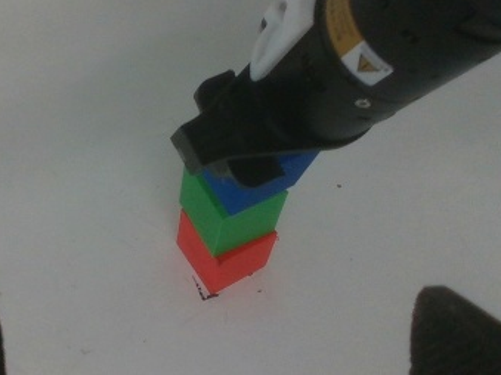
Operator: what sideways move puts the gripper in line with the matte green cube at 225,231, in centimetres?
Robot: Right by 2.2 centimetres.
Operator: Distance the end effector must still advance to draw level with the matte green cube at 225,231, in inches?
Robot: 11.2 inches.
